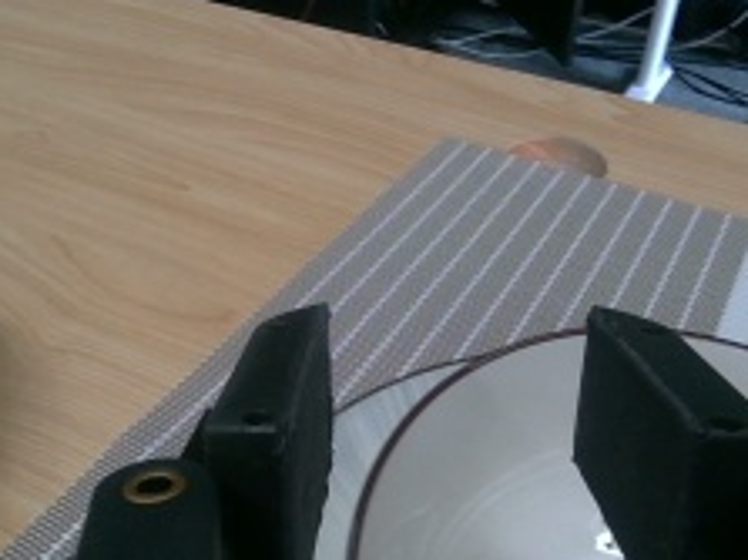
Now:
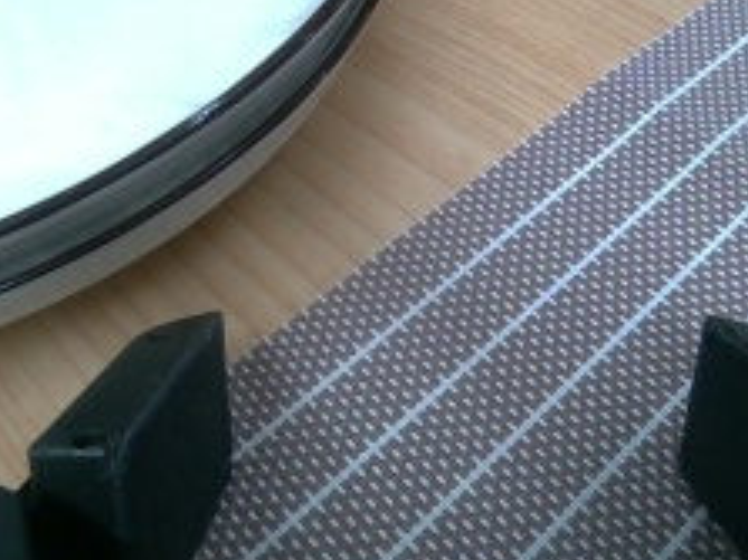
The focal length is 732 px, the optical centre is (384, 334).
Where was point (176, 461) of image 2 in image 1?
on the gripper
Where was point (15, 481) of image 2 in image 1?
on the gripper
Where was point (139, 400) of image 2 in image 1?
on the gripper
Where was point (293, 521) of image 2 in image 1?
out of view
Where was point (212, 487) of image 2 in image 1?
on the gripper
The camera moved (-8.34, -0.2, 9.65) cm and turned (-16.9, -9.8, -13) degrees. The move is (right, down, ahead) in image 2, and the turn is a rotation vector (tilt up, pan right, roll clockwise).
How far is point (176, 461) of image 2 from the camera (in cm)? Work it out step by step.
Same point in image 1: it moves with the camera, so can't triangulate
Depth ≈ 7.6 cm
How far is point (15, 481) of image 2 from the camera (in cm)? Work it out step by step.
Same point in image 1: it moves with the camera, so can't triangulate
Depth ≈ 10.4 cm
